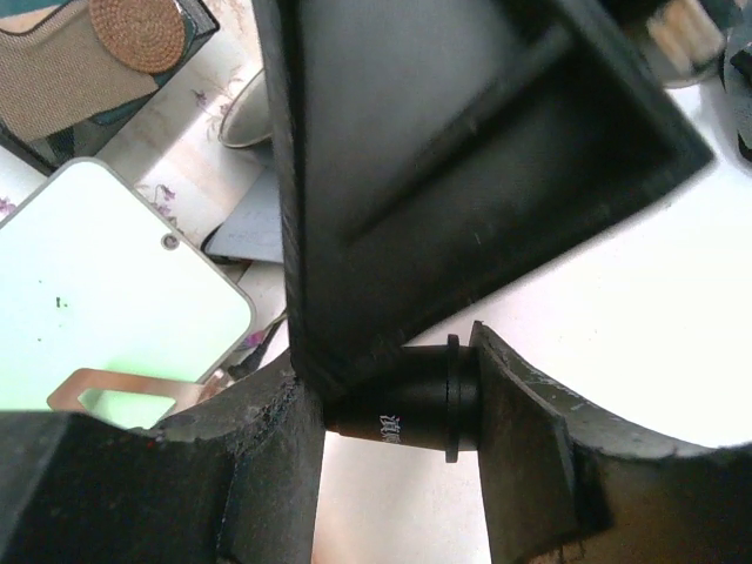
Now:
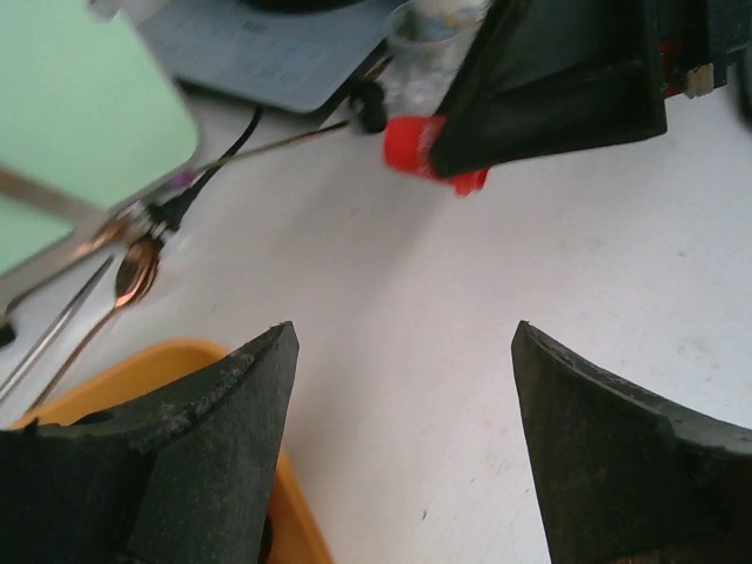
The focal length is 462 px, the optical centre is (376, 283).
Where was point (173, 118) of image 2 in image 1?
[230, 301]
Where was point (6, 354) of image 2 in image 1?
hidden
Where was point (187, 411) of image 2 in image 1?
on the gripper
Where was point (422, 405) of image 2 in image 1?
[437, 523]
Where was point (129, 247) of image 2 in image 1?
hidden
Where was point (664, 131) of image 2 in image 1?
moved
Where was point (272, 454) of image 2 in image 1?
on the gripper
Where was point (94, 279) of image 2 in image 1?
hidden
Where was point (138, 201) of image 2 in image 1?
[217, 369]
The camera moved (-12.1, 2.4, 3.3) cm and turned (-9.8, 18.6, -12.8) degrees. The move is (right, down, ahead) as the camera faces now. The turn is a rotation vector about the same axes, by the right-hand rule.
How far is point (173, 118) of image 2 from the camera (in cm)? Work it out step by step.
In image 1: (230, 301)
Lens distortion: small
Without the rotation = (230, 301) rotated by (9.8, -18.6, 12.8) degrees = (45, 159)
Shift in x = 45 - 173 = -128 px
Pixels from centre = 45 - 376 = -331 px
Depth = (focal length * move right - pixels from centre * move ahead) / shift = (462 * (-12.1) - (-331) * 3.3) / (-128) = (-5590.2 - (-1092.3)) / (-128) = -4497.9 / (-128) = 35.1 cm
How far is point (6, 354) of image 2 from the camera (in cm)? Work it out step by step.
In image 1: hidden, so can't triangulate
Depth ≈ 35.1 cm
